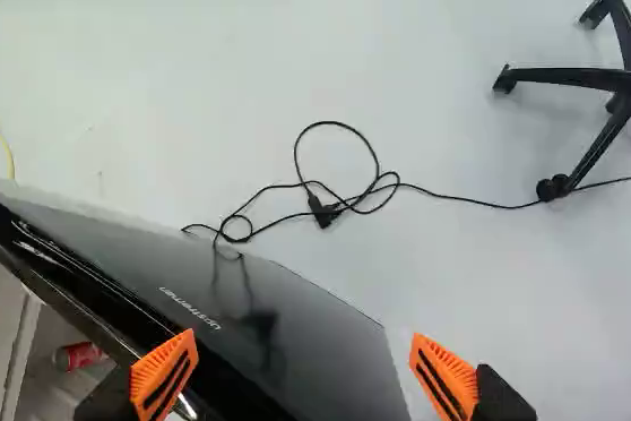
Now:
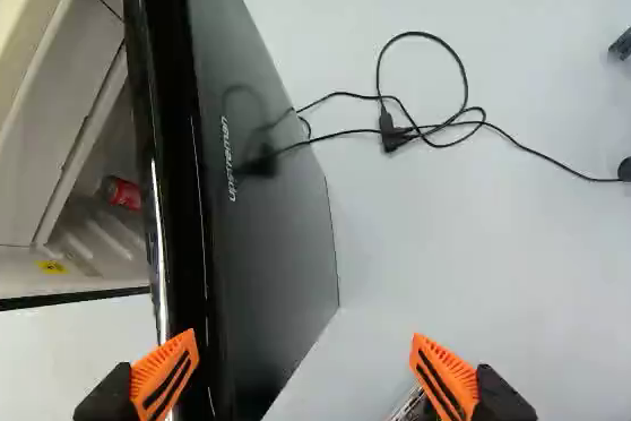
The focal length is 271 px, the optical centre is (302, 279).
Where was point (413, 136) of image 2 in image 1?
[342, 209]
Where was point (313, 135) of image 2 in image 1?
[255, 228]
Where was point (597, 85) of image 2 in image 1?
[491, 123]
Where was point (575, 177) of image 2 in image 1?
[496, 209]
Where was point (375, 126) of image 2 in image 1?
[307, 208]
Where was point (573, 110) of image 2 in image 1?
[476, 151]
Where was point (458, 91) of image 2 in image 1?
[369, 162]
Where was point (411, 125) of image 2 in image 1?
[337, 200]
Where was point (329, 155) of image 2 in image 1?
[275, 243]
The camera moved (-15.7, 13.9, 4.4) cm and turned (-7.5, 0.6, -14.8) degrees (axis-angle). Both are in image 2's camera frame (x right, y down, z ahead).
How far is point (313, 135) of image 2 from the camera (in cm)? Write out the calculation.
Same point in image 1: (255, 228)
Lens distortion: small
Without the rotation = (255, 228) rotated by (7.5, -0.6, 14.8) degrees = (270, 179)
Parallax in y = 179 - 135 = 44 px
Pixels from centre = 179 - 279 = -100 px
Depth = (focal length · move down - pixels from centre · move ahead) / parallax = (271 · 13.9 - (-100) · 4.4) / 44 = (3766.9 - (-440)) / 44 = 4206.9 / 44 = 95.6 cm
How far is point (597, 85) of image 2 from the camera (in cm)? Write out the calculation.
Same point in image 1: (491, 123)
Lens distortion: too large to triangulate
Estimated depth ≈ 75.9 cm
